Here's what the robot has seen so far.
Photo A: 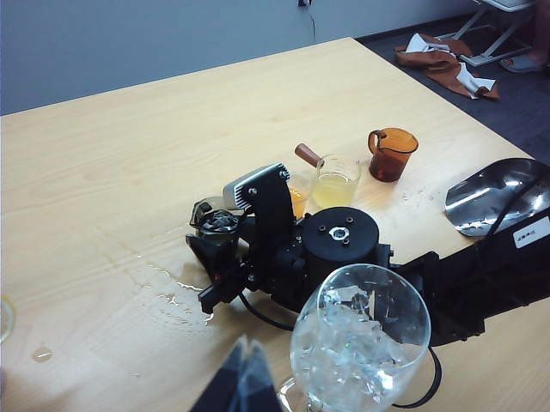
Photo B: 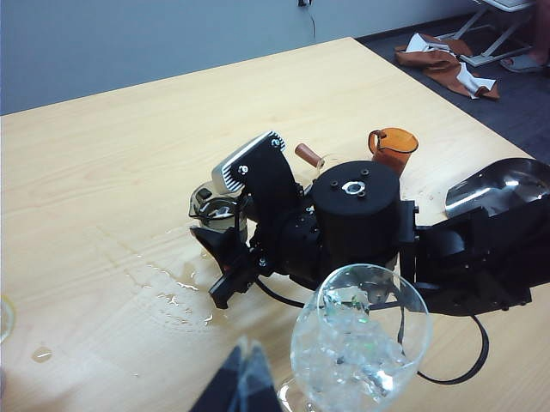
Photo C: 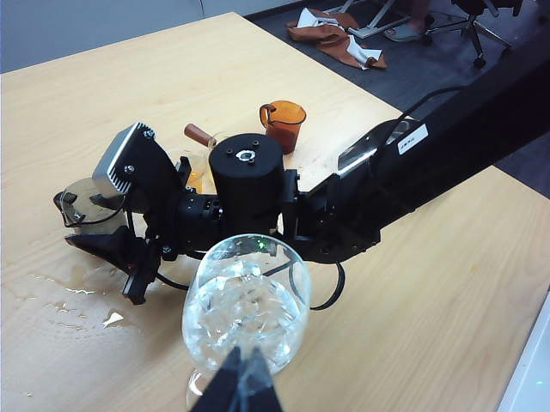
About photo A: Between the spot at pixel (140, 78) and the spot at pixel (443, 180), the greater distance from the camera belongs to the spot at pixel (140, 78).
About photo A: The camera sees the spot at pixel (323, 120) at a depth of 0.685 metres.
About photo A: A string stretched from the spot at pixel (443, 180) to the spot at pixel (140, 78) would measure 1.731 metres.
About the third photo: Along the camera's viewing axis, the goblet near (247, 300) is 0.234 metres out.
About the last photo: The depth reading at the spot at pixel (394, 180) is 0.283 metres.
